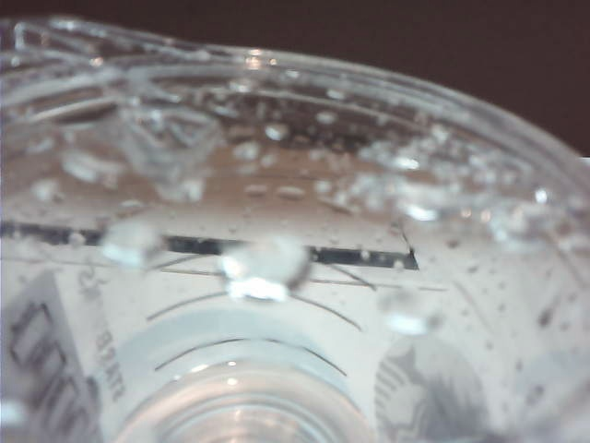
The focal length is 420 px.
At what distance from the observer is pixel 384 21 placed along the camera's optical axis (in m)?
0.297

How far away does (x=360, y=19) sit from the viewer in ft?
0.972

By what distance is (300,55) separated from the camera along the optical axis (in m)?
0.313

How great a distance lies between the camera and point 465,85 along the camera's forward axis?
0.326 metres

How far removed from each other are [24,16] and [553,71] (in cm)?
39.3

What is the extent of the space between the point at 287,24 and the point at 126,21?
11.4 cm

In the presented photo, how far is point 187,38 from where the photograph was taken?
30.5 cm

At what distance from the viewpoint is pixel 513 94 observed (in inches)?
13.02

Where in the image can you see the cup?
(295, 240)

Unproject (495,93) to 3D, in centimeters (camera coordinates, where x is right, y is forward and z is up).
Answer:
(15.1, 33.0, 10.1)

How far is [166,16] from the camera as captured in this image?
0.295 metres

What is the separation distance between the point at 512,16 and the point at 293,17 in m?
0.154

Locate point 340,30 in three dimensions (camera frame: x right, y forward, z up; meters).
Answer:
(0.027, 0.300, 0.137)

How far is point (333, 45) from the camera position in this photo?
30.7cm

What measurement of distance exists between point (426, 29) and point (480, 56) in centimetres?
4.8
